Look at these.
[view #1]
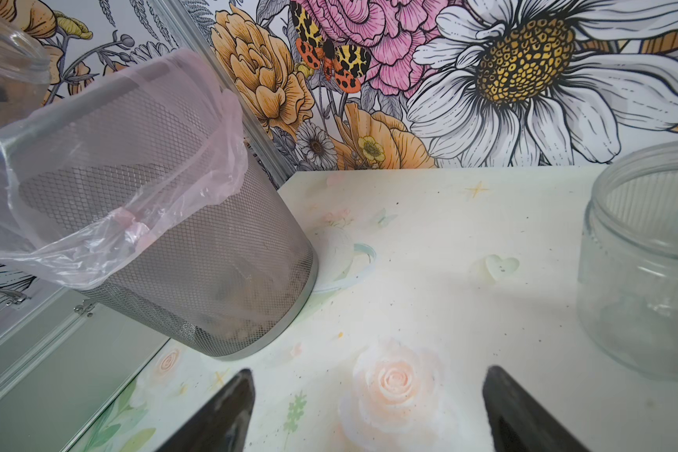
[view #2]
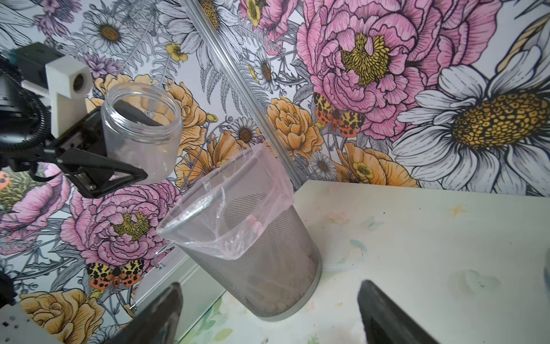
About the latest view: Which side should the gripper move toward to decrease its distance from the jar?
left

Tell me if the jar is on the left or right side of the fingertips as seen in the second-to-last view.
right

